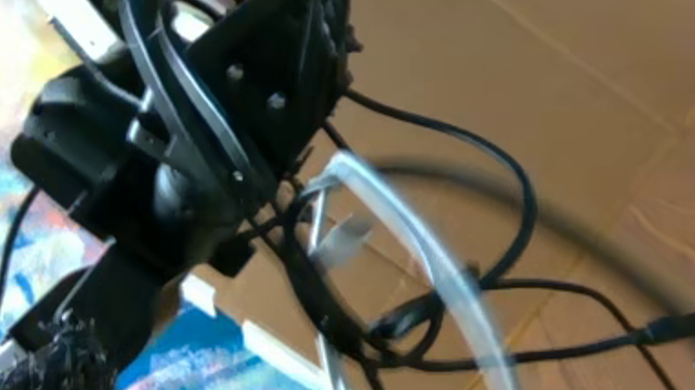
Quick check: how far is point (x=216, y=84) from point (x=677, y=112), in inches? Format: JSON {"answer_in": 28.6}
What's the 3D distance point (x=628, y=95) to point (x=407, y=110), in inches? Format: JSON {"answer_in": 11.9}
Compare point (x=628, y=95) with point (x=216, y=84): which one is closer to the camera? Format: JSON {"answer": "point (x=216, y=84)"}
